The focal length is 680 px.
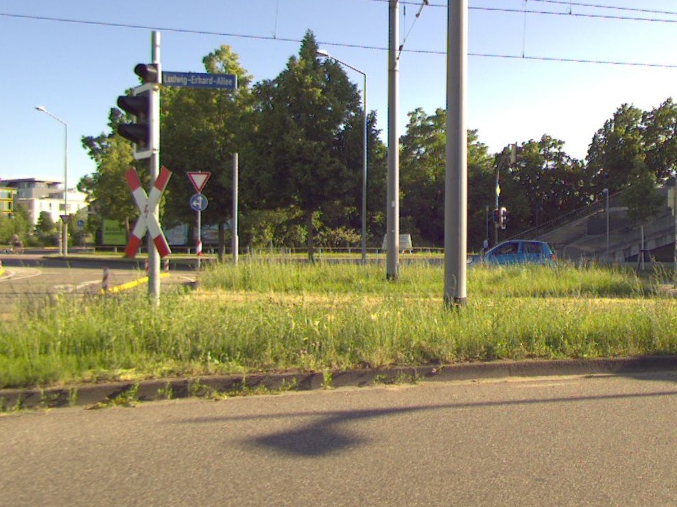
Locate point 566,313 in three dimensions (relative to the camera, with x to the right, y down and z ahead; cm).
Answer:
(280, 71, 804)

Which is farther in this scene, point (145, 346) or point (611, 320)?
point (611, 320)

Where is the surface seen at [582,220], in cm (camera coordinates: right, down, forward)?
(1975, -256, 5268)

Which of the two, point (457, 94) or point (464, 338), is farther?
point (457, 94)

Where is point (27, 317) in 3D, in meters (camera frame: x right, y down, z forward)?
(-3.32, 0.66, 7.83)

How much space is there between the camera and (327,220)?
68097 mm

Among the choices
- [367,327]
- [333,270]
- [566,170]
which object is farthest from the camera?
[566,170]

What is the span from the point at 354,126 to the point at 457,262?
27.4 metres

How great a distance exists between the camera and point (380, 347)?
669cm

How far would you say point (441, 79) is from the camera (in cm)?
954

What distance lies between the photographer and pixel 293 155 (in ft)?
120

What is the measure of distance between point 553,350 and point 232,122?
3428cm

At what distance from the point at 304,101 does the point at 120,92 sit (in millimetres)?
35613

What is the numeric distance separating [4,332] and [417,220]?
6851cm

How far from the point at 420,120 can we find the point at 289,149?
40.0 meters

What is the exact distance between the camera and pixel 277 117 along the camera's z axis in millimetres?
37162

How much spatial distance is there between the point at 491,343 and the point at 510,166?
67.1 meters

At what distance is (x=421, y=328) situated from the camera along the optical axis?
7293 millimetres

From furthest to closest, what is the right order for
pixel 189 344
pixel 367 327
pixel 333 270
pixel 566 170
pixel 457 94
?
pixel 566 170 → pixel 333 270 → pixel 457 94 → pixel 367 327 → pixel 189 344

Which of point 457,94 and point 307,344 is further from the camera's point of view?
point 457,94

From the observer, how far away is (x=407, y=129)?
74241 millimetres

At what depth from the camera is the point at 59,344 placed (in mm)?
6489

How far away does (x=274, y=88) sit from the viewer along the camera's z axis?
123 ft
